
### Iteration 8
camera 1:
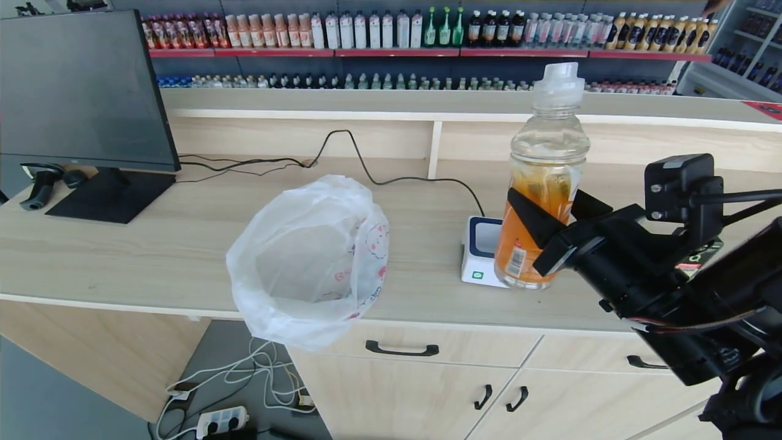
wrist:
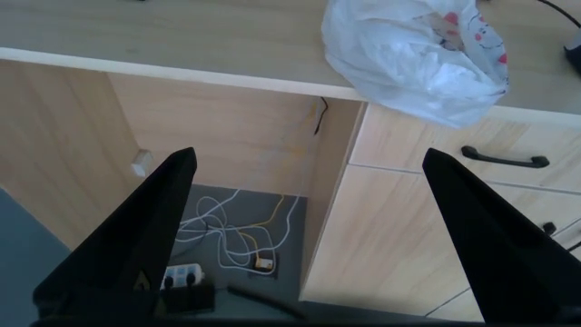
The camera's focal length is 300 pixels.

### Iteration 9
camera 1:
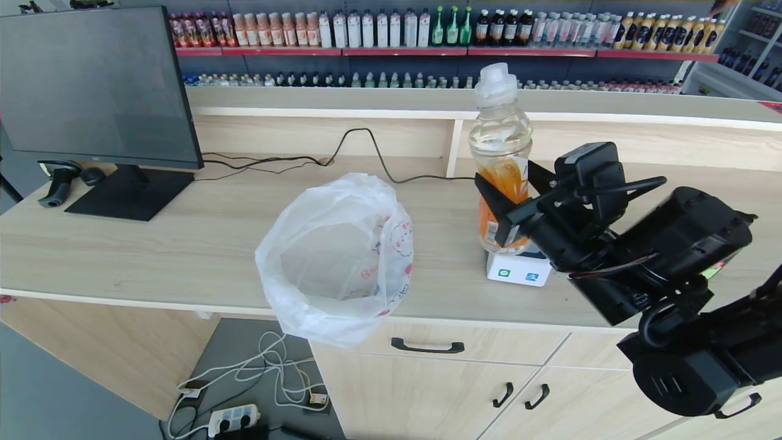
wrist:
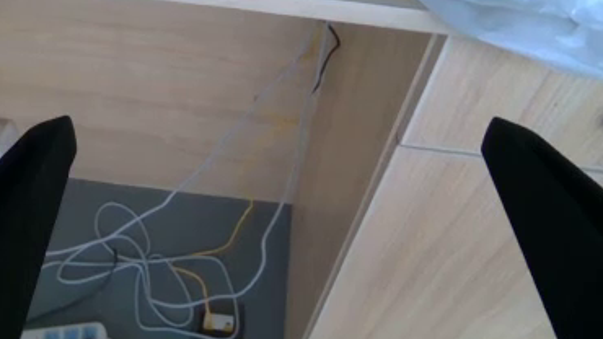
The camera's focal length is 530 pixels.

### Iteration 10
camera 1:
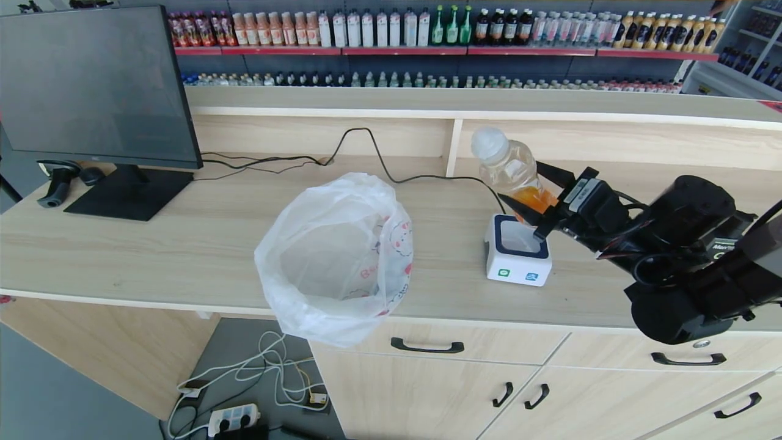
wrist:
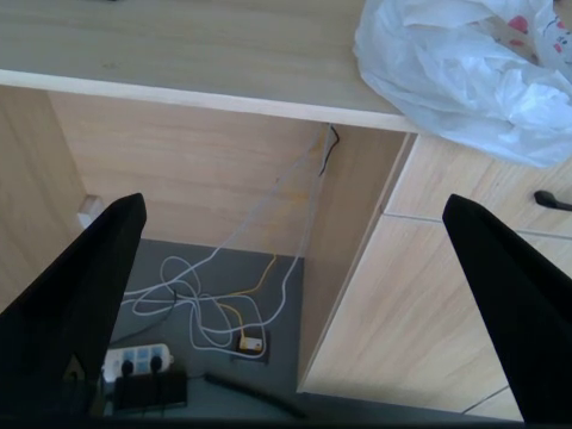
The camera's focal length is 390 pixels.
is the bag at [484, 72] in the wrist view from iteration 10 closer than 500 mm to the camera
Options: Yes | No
Yes
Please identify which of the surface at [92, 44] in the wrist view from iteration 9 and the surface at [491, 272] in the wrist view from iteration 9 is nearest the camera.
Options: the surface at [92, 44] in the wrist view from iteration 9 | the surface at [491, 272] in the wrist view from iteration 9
the surface at [491, 272] in the wrist view from iteration 9
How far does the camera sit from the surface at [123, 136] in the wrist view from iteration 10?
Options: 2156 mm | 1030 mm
1030 mm
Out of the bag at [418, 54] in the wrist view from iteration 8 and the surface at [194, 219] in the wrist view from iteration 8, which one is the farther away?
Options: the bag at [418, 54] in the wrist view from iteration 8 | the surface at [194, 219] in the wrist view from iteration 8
the surface at [194, 219] in the wrist view from iteration 8
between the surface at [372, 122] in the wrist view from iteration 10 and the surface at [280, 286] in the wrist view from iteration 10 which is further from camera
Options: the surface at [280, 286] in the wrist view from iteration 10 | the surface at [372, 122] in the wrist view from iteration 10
the surface at [280, 286] in the wrist view from iteration 10
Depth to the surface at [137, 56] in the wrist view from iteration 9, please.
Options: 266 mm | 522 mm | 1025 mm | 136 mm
1025 mm
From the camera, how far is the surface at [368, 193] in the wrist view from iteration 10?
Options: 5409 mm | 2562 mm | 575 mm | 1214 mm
575 mm
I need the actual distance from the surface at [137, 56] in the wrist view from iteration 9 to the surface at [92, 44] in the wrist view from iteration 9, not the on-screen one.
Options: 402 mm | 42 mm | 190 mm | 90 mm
90 mm
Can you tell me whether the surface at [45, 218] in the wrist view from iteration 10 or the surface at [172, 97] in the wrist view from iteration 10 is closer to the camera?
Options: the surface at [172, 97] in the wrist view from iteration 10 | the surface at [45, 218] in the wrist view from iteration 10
the surface at [172, 97] in the wrist view from iteration 10
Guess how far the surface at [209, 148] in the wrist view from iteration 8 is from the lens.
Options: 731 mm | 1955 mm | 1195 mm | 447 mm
1195 mm
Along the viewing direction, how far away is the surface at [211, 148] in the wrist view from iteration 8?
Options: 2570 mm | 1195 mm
1195 mm
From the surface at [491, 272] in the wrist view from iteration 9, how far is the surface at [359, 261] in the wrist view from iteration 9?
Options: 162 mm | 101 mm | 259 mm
162 mm
